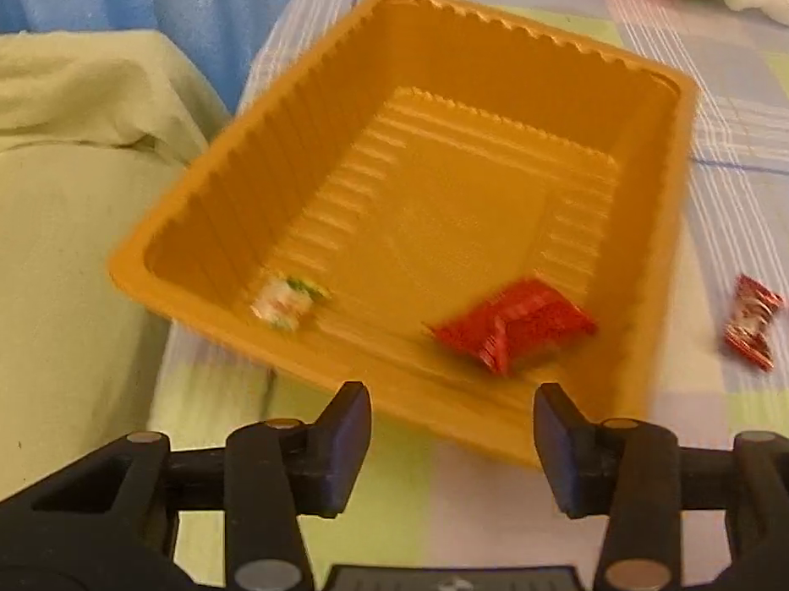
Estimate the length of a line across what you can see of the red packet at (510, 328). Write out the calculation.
Physical size ≈ 5.5 cm
Edges: (458, 354), (568, 300)
Size in the image = √((568 − 458)² + (354 − 300)²) = 123 px
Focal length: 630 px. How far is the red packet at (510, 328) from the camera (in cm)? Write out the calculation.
Depth = focal length × physical size ÷ size in the image = 630 × 5.5 ÷ 123 = 28.2 cm
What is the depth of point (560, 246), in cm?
34.8
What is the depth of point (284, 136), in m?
0.313
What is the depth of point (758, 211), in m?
0.387
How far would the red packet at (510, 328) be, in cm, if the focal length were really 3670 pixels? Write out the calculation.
Depth = focal length × physical size ÷ size in the image = 3670 × 5.5 ÷ 123 = 164.1 cm
